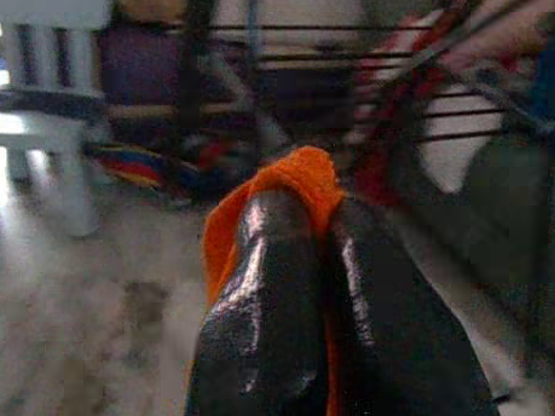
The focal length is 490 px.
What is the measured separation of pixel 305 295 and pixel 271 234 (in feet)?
0.042

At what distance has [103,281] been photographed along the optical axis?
3.572ft

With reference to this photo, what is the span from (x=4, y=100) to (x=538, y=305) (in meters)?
1.209

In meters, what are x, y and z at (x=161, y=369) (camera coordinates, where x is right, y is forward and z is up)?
(-0.218, 0.941, -0.303)

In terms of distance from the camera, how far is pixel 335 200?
0.291 ft

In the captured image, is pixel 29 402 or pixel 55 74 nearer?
pixel 29 402

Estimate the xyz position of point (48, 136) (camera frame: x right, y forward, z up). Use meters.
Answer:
(-0.484, 1.040, 0.153)

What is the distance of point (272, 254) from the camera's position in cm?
6.9

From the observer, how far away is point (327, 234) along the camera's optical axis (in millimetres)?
82

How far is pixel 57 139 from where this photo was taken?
104.6 cm

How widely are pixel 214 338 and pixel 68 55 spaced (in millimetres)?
1290

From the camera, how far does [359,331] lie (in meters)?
0.063

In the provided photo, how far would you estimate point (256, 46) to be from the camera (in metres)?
0.657

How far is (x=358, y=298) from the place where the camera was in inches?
2.58

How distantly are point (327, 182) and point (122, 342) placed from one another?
3.189 ft

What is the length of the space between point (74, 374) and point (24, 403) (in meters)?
0.088

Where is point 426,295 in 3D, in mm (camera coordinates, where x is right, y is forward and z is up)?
(20, 67, -12)

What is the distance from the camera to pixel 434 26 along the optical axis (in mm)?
1034

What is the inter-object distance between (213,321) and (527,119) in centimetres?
90.6
